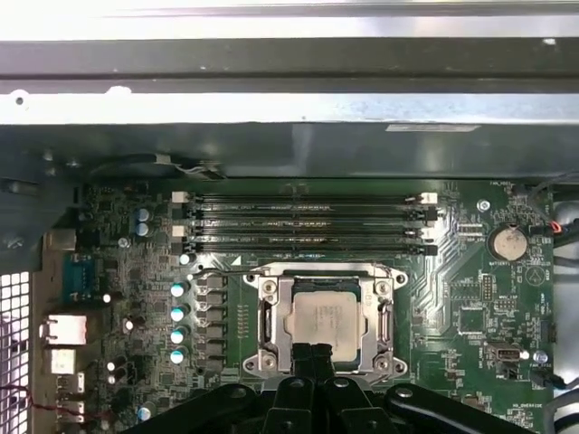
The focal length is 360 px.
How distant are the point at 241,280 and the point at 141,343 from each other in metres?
0.08

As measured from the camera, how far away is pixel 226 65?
0.255ft

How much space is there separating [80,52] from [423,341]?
0.740 feet

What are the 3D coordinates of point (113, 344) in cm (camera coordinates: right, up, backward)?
(-11.1, -7.9, -22.8)

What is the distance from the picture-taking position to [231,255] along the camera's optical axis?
0.23 meters

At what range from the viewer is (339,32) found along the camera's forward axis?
3.06 inches

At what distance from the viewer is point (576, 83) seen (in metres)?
0.08

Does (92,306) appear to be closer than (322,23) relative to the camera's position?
No

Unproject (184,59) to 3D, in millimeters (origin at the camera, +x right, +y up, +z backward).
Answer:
(-23, 35, -78)

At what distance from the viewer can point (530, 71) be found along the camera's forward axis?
0.08 metres

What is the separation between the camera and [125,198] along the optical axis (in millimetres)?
230

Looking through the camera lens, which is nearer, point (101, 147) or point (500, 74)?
point (500, 74)

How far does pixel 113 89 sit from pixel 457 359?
235mm

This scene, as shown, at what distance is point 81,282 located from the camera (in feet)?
0.73

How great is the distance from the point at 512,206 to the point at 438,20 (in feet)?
0.61

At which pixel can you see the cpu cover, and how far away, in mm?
(390, 317), 219 mm

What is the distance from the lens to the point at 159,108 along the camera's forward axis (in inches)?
3.14

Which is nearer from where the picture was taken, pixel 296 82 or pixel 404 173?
pixel 296 82
